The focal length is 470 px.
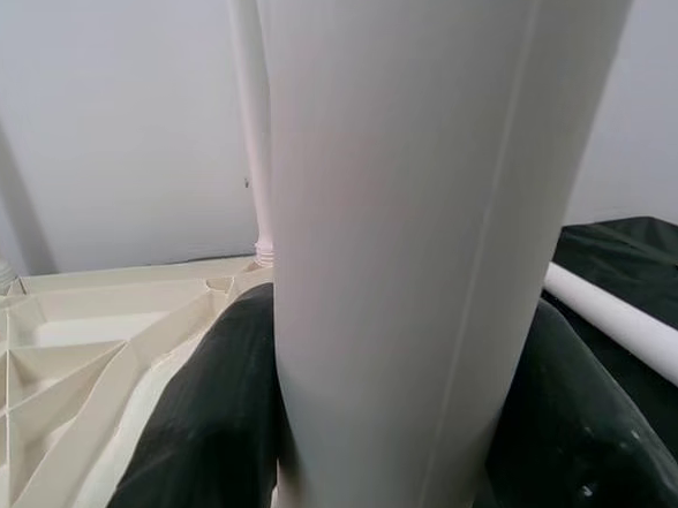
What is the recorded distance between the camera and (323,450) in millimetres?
62

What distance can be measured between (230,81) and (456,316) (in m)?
0.542

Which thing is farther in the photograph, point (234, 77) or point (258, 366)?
point (234, 77)

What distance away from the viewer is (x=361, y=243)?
5.4cm

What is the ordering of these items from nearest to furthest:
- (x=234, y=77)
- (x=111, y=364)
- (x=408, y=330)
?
(x=408, y=330) < (x=111, y=364) < (x=234, y=77)

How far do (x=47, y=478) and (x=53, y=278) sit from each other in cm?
36.4

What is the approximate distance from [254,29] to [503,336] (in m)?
0.510

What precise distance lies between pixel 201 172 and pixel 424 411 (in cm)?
55.2

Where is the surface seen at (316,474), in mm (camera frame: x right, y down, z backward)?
(-3, 31, -65)

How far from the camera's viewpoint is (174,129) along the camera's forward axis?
1.808ft

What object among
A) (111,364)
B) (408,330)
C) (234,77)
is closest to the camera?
(408,330)

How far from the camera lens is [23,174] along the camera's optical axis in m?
0.559

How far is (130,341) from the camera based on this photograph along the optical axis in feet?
1.349

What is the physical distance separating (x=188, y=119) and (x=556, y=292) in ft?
1.545

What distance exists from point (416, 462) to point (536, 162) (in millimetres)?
41

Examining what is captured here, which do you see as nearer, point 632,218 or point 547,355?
point 547,355

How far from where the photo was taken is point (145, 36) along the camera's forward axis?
20.51 inches

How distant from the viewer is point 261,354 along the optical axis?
64 millimetres

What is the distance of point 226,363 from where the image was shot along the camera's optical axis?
61 mm

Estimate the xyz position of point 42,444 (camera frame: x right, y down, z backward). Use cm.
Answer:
(-20.7, 13.3, -32.2)

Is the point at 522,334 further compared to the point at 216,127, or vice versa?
the point at 216,127

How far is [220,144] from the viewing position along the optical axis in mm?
557

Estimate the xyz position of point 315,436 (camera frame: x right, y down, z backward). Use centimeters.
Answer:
(-0.3, 2.4, -6.2)
